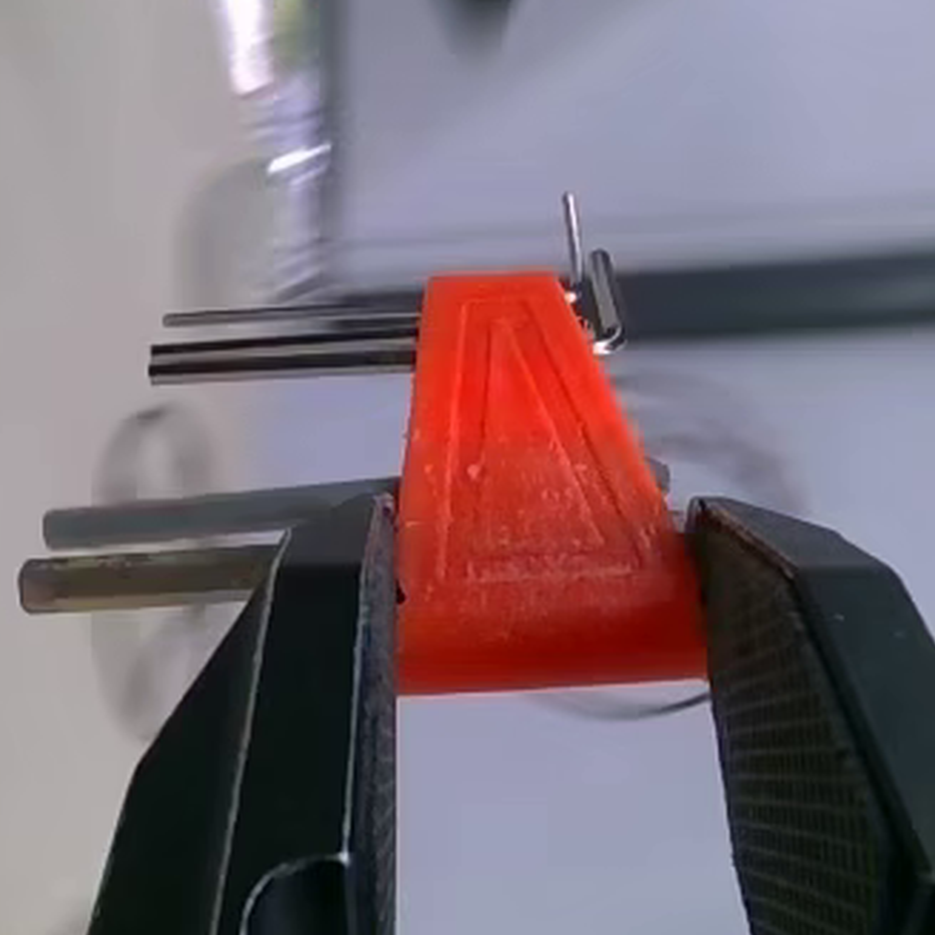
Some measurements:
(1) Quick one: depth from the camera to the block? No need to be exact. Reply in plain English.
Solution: I'd estimate 11cm.
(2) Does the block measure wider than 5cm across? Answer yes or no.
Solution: No
